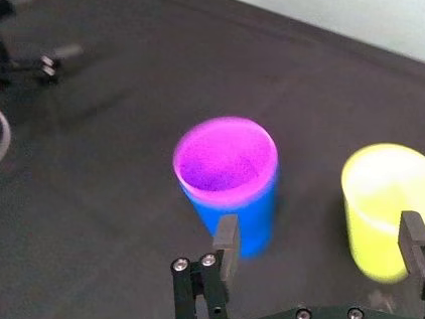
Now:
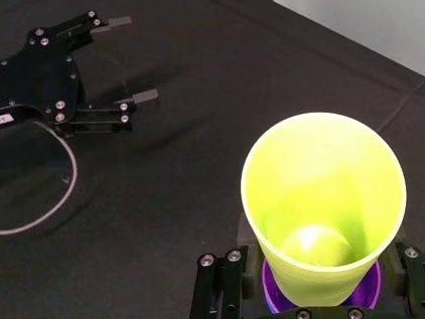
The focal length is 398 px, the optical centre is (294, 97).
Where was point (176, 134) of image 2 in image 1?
[109, 102]
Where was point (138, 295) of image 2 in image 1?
[78, 232]
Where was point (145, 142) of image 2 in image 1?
[78, 112]
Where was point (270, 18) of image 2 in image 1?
[195, 0]
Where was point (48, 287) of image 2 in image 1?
out of view
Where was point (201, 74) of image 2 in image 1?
[131, 52]
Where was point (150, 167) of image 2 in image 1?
[84, 131]
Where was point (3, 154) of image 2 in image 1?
out of view
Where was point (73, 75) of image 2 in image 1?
out of view
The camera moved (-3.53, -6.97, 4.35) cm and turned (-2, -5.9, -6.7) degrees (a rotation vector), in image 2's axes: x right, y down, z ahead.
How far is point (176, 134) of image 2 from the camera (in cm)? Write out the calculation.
In image 1: (109, 102)
Lens distortion: small
With the camera's turn undone = (109, 102) rotated by (2, 5.9, 6.7) degrees = (158, 70)
Parallax in y = 70 − 134 = -64 px
Pixels from centre = 70 − 97 = -27 px
Depth = (focal length × move down − pixels from centre × move ahead) ÷ parallax = (398 × (-6.97) − (-27) × 4.35) ÷ (-64) = (-2774.06 − (-117.45)) ÷ (-64) = -2656.61 ÷ (-64) = 41.5 cm
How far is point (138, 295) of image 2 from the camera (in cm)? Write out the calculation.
In image 1: (78, 232)
Lens distortion: small
With the camera's turn undone = (78, 232) rotated by (2, 5.9, 6.7) degrees = (118, 188)
Parallax in y = 188 − 295 = -107 px
Pixels from centre = 188 − 97 = 91 px
Depth = (focal length × move down − pixels from centre × move ahead) ÷ parallax = (398 × (-6.97) − 91 × 4.35) ÷ (-107) = (-2774.06 − 395.85) ÷ (-107) = -3169.91 ÷ (-107) = 29.6 cm
